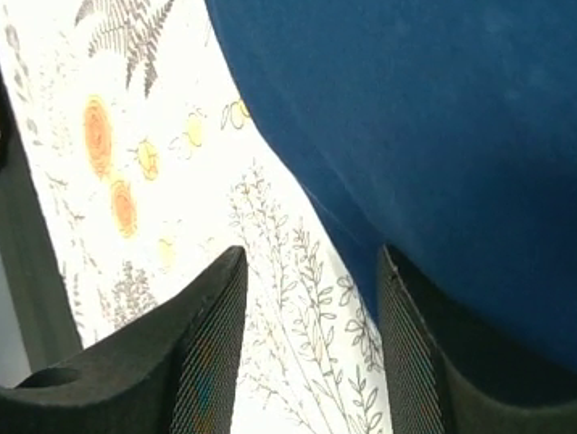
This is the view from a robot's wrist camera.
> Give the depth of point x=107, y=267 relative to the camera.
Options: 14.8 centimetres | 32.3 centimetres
32.3 centimetres
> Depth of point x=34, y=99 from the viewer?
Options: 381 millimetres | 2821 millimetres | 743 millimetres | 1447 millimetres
381 millimetres
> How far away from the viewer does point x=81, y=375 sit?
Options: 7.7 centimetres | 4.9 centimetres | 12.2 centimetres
7.7 centimetres
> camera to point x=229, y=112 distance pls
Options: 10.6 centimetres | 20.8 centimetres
20.8 centimetres
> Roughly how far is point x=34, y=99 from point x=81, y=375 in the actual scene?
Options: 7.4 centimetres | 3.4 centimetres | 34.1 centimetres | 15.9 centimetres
34.1 centimetres
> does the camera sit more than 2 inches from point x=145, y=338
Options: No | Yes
Yes
